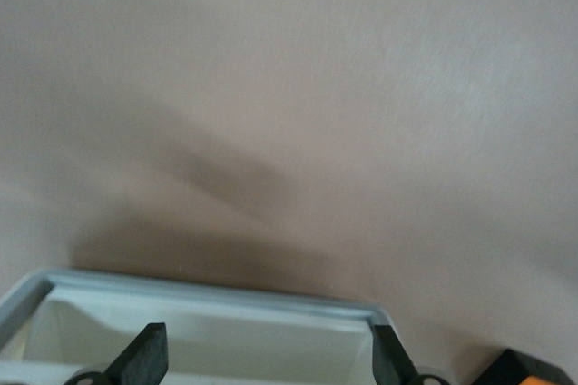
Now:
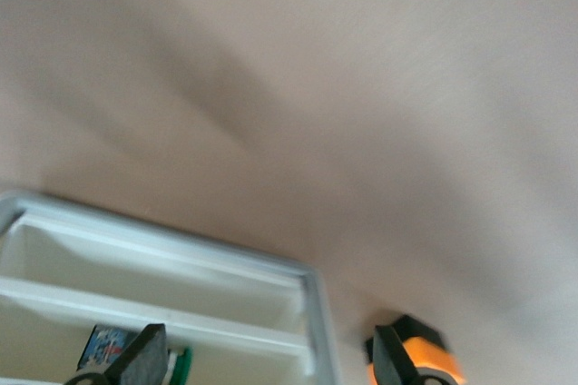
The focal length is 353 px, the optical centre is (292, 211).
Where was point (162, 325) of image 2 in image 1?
on the gripper
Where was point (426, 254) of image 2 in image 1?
[515, 266]
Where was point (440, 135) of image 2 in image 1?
[496, 113]
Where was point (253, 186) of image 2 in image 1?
[288, 218]
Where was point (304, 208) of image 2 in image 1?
[351, 233]
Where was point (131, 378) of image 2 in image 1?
on the gripper
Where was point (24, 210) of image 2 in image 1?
[52, 286]
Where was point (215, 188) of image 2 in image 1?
[246, 228]
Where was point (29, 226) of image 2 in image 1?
[58, 302]
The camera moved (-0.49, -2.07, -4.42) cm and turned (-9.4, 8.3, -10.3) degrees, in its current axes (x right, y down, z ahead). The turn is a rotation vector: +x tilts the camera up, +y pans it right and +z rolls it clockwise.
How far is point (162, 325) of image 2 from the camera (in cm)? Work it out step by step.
Same point in image 1: it moves with the camera, so can't triangulate
Depth by eye ≈ 14.7 cm
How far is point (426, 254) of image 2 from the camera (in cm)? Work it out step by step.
Same point in image 1: (515, 266)
Lens distortion: small
With the camera's turn undone = (515, 266) rotated by (9.4, -8.3, 10.3) degrees = (439, 237)
Parallax in y = 237 - 254 = -17 px
Pixels from centre = 237 - 211 = 26 px
Depth = (focal length · move down - pixels from centre · move ahead) / parallax = (353 · (-2.07) - 26 · (-4.42)) / (-17) = (-730.71 - (-114.92)) / (-17) = -615.79 / (-17) = 36.2 cm
